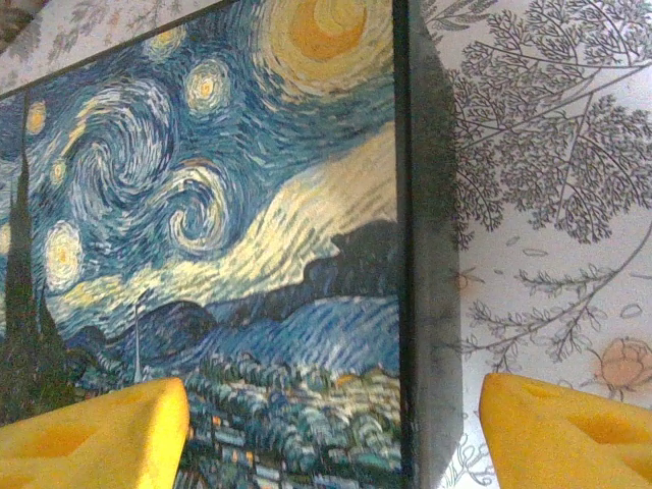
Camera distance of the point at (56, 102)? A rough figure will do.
18 centimeters
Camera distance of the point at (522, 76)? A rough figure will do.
17 centimeters
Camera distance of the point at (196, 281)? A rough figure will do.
14 centimeters
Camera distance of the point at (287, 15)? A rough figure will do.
12 centimeters
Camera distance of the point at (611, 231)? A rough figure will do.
15 centimeters
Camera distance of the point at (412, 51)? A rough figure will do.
11 centimeters
